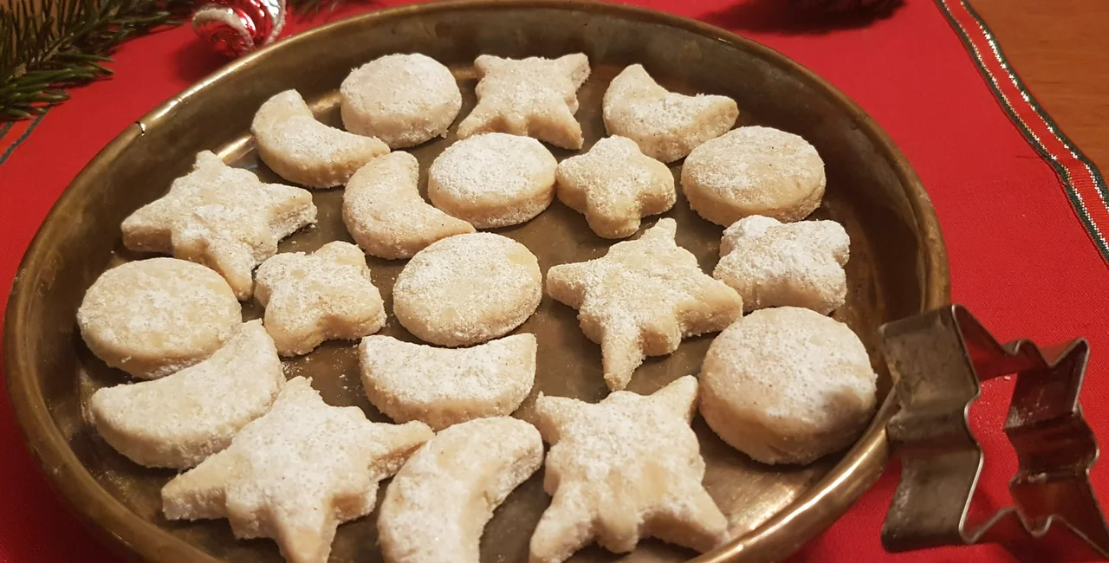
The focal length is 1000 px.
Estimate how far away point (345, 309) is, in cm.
29.5
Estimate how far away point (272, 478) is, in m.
0.252
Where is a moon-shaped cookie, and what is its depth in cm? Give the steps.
Pixel: (193, 404)
Opposite edges: (109, 443), (280, 363)
Span in pixels = sqrt((280 - 109)^2 + (443 - 363)^2) = 189 px
Physical span ≈ 5.1 cm
Depth = focal length * physical span / span in pixels = 1000 * 5.1 / 189 = 27.0 cm
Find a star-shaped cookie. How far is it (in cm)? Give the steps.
Pixel: (642, 300)
Opposite edges: (547, 294), (737, 294)
Span in pixels = 737 - 547 = 190 px
Physical span ≈ 5.6 cm
Depth = focal length * physical span / span in pixels = 1000 * 5.6 / 190 = 29.5 cm
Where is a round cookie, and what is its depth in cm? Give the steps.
Pixel: (787, 385)
Opposite edges: (702, 383), (875, 389)
Span in pixels = sqrt((875 - 702)^2 + (389 - 383)^2) = 173 px
Physical span ≈ 4.6 cm
Depth = focal length * physical span / span in pixels = 1000 * 4.6 / 173 = 26.6 cm
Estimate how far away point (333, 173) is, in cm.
34.5
